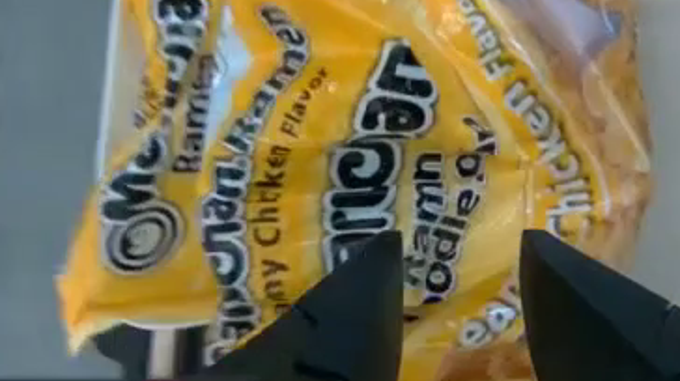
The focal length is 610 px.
(1) Is the end effector's horizontal position to the left of the yellow packets at pixel (x=361, y=129)?
Solution: no
(2) Down or up in the image: which way moves the gripper away from the yellow packets at pixel (x=361, y=129)?
Solution: down
(3) Would the fingertips overshoot the yellow packets at pixel (x=361, y=129) if the gripper advanced 2 centimetres?
Solution: no
